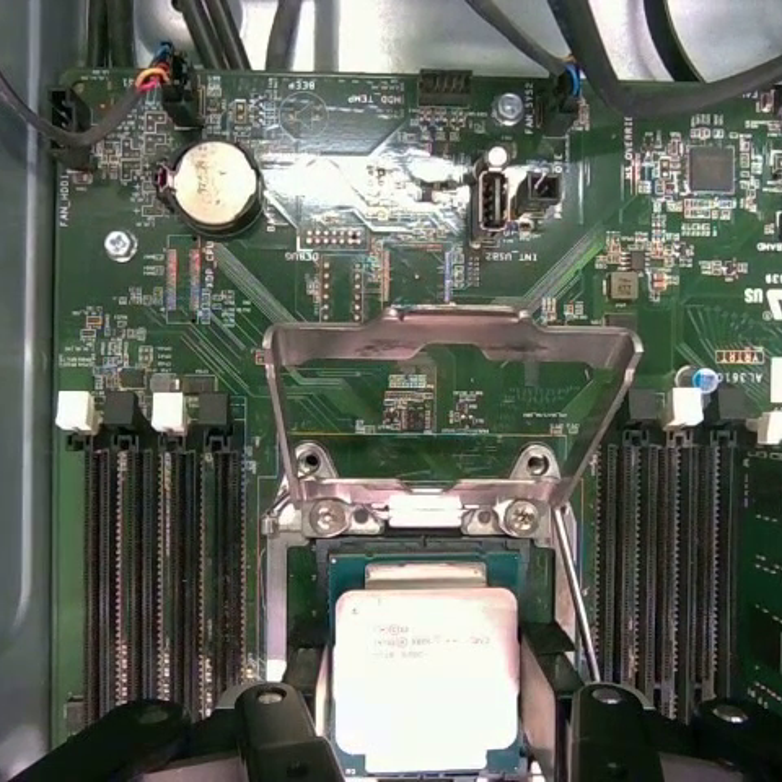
Compute the depth of the cpu at pixel 427,675 in camera coordinates.
Approx. 14.9 cm
Compute the depth of the socket at pixel 305,593 in camera coordinates.
Approx. 15.8 cm
In this image, is the coin battery at pixel 215,183 narrower than 1 cm?
No
